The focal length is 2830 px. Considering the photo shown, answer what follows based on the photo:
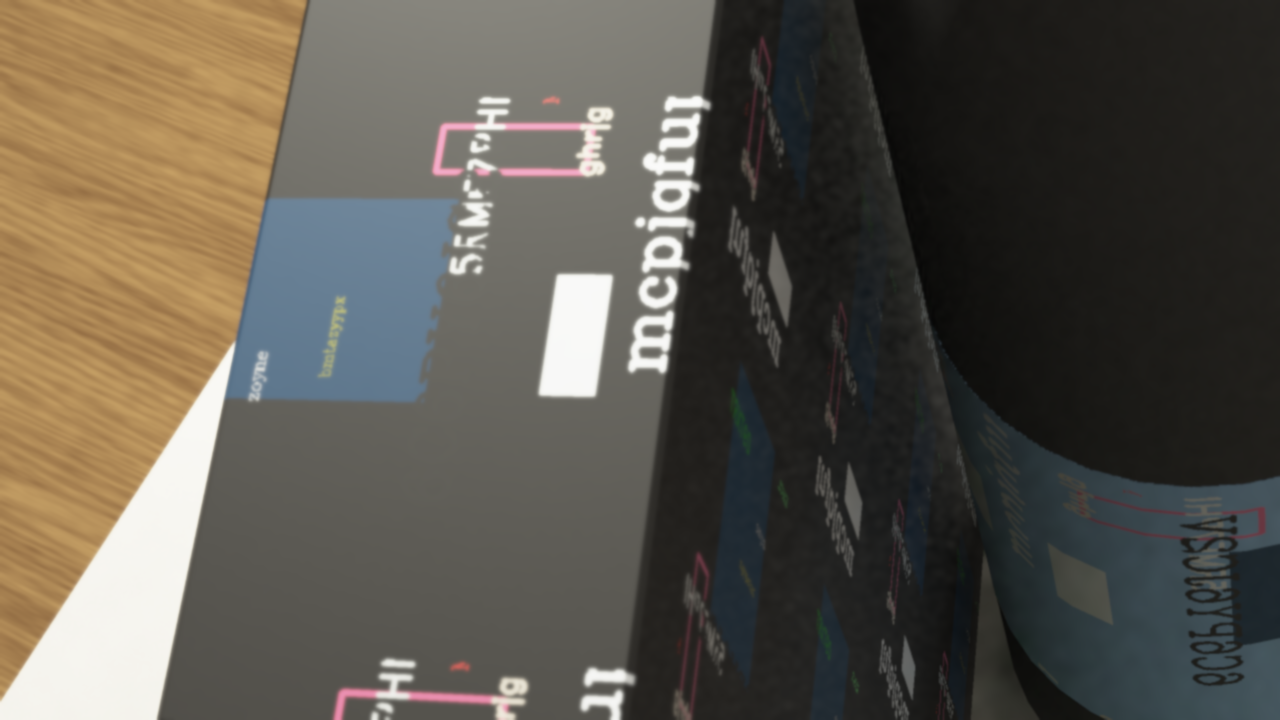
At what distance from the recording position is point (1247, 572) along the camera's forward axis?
45.0 cm

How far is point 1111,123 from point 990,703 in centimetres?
24.9

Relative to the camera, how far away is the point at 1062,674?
1.718 feet

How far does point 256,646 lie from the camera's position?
11.88 inches

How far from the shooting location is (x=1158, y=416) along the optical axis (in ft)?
1.323

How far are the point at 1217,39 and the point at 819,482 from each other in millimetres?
92

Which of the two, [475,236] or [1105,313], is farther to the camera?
[1105,313]

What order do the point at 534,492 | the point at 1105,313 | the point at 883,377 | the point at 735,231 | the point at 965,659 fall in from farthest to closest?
the point at 965,659
the point at 883,377
the point at 1105,313
the point at 735,231
the point at 534,492

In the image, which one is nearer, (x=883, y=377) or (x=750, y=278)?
(x=750, y=278)

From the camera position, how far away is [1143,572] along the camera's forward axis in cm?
45.6

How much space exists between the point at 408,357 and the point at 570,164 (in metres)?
0.029

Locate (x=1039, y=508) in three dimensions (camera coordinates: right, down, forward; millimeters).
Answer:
(64, 24, 455)

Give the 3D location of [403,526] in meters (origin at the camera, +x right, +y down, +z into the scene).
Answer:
(-0.025, 0.018, 0.305)

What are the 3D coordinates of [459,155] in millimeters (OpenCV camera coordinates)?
(-21, -24, 326)

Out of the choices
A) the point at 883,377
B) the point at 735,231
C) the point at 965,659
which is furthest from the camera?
the point at 965,659

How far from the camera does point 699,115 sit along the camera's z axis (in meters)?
0.321

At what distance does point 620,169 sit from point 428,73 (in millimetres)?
28

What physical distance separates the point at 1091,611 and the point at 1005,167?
0.142 m

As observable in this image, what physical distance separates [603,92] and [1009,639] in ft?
0.846

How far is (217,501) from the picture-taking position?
311 millimetres

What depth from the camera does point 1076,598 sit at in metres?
0.480

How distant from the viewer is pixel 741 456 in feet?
1.128
